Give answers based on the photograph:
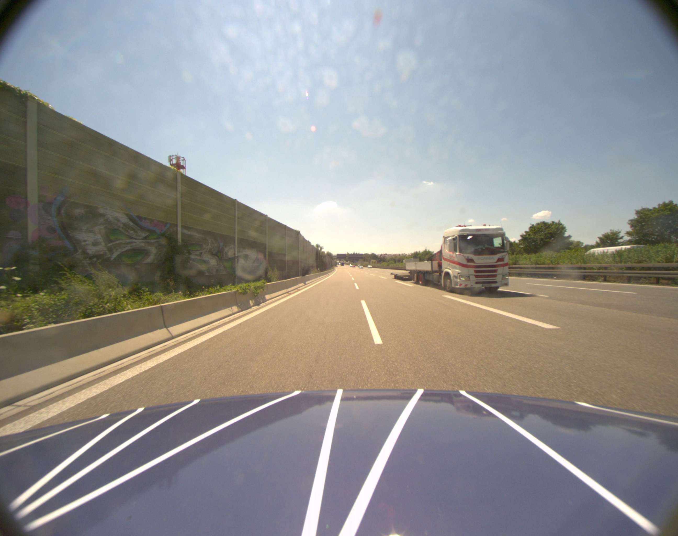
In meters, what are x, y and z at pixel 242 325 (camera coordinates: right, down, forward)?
(-3.02, 1.68, 7.33)

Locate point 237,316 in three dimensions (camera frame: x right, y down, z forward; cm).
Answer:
(-375, 164, 865)

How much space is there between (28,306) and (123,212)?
3.63m

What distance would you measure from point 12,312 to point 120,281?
315cm

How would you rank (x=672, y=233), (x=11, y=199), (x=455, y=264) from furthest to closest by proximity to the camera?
1. (x=672, y=233)
2. (x=455, y=264)
3. (x=11, y=199)

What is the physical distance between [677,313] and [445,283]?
776cm

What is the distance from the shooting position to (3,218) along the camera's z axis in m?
4.78

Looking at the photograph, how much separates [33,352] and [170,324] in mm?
2459

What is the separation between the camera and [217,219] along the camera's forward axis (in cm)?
1148

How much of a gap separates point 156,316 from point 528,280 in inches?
926

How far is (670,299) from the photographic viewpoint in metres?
8.98

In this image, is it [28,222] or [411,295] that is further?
[411,295]

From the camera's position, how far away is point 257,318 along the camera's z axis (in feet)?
26.9

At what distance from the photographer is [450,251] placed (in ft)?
52.3

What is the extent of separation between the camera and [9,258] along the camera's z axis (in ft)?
16.0

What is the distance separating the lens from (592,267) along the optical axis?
16.1 metres

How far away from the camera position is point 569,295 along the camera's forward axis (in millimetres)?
10959

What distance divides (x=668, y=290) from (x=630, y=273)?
2.86 m

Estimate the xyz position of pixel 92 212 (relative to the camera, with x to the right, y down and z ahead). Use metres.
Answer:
(-6.57, -1.54, 6.32)

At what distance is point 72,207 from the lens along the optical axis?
5.87 meters

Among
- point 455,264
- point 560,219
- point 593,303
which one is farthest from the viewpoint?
point 560,219

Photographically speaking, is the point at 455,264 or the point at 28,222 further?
the point at 455,264

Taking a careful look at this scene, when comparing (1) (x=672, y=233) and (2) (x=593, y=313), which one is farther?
(1) (x=672, y=233)
